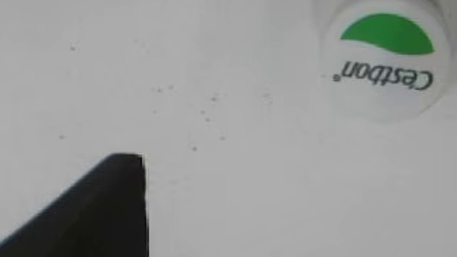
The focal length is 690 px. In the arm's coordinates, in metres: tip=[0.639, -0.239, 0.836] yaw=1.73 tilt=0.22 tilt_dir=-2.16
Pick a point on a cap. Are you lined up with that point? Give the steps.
Cap: at (385, 48)
Going straight down, the gripper lands at: (353, 112)
Offset right in the image: about 0.008 m
Offset up in the image: about 0.016 m
Image right, in the arm's axes = (cos(yaw), sin(yaw)) = (cos(1.73), sin(1.73)) = (-0.159, 0.987)
Image up, in the arm's axes = (-sin(yaw), cos(yaw)) = (-0.987, -0.159)
Move = offset right * image right + offset up * image up = 0.008 * (-0.159, 0.987) + 0.016 * (-0.987, -0.159) = (-0.017, 0.005) m
Goal = tip + move = (0.639, -0.239) + (-0.017, 0.005) = (0.622, -0.234) m
Length of the move = sqrt((-0.017)^2 + 0.005^2) = 0.018 m
Lined up (within 0.02 m)? 0.018 < 0.02, so yes
